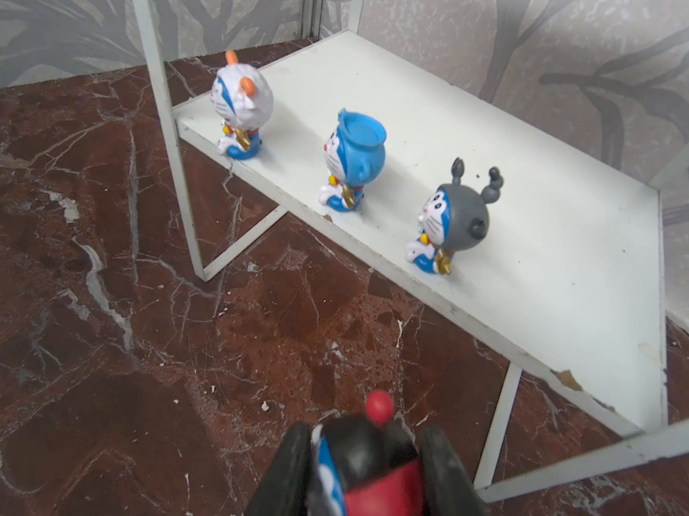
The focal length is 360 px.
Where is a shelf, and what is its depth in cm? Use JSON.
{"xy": [551, 274], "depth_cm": 19.4}
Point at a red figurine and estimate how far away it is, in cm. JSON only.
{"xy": [378, 497], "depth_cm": 7.6}
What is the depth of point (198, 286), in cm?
32.6
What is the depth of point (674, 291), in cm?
44.4
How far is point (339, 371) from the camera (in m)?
0.305
